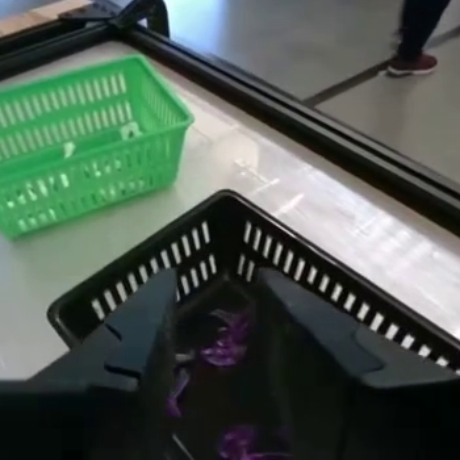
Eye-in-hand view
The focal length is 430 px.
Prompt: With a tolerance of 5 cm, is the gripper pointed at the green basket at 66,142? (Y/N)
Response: N

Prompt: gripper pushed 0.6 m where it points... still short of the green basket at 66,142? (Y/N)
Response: N

